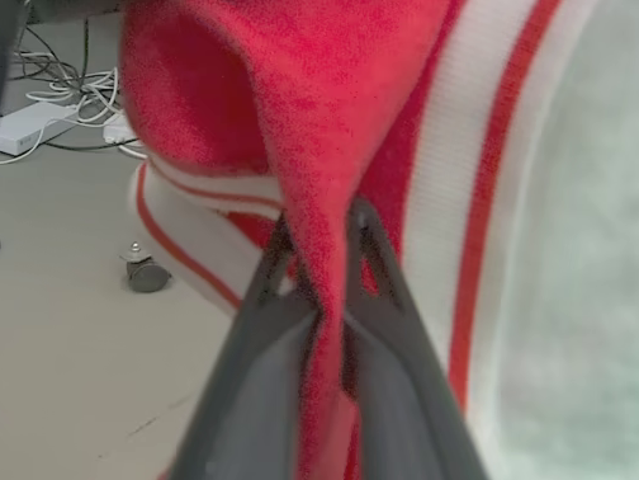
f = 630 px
**Question:** Of the spot at x=83, y=155 and the spot at x=88, y=267, which has the smaller depth?
**Answer:** spot at x=88, y=267

**Question:** Is the spot at x=164, y=293 or the spot at x=74, y=118 the nearer one?
**Answer:** spot at x=164, y=293

